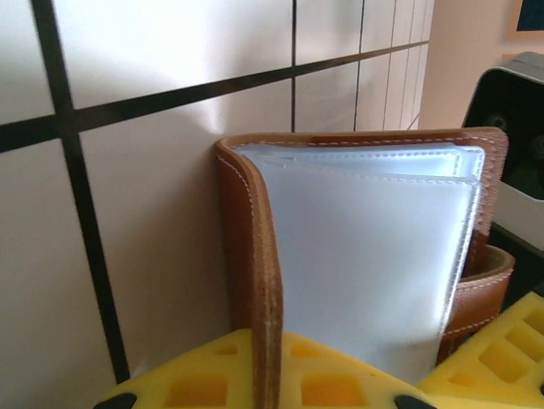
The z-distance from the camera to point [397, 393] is 6.4 centimeters.
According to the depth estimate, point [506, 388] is 10.9 centimeters from the camera.
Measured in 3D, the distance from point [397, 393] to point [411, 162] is 6.8 centimeters.
